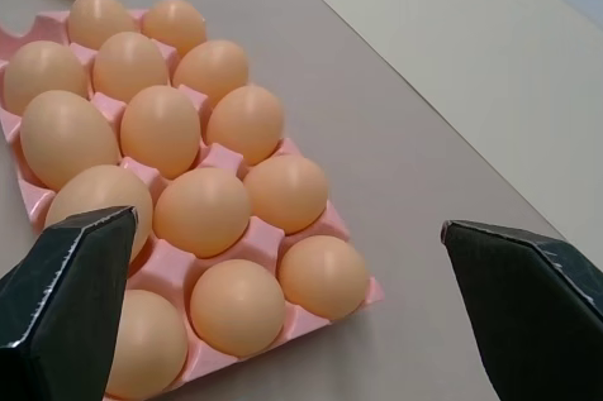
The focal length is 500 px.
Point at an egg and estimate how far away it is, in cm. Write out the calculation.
Pixel: (236, 299)
Endpoints: (195, 285), (281, 328)
Apparent span = sqrt((281 - 195)^2 + (328 - 285)^2) = 96 px
Actual span: about 3.9 cm
Depth = focal length * actual span / apparent span = 500 * 3.9 / 96 = 20.3 cm
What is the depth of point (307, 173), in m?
0.24
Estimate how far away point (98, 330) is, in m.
0.08
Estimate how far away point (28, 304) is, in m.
0.06
